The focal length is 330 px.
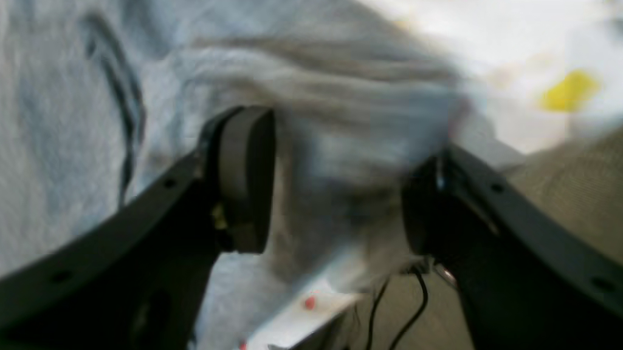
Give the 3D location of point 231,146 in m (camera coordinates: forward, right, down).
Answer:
(0.087, -0.020, -0.007)

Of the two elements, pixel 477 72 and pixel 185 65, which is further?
pixel 185 65

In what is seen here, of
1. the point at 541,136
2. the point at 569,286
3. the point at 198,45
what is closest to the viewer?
the point at 569,286

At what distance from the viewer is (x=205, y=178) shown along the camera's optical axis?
8.6 centimetres

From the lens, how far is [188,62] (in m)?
0.124

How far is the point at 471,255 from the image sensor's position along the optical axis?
0.255ft

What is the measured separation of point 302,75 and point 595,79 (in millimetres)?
85

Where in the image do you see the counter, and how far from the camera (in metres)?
(550, 34), 0.088 metres

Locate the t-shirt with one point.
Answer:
(34, 95)

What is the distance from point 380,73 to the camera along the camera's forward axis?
0.100 meters

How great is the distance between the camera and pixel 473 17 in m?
0.095

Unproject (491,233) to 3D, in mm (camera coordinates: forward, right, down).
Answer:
(69, 38, 12)

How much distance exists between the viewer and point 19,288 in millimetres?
53

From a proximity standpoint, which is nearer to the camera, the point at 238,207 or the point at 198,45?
the point at 238,207

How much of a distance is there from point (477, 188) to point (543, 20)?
2.17 inches

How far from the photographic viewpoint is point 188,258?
82 millimetres

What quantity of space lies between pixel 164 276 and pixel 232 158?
0.102ft

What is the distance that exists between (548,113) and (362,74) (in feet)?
0.188

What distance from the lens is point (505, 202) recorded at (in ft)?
0.232
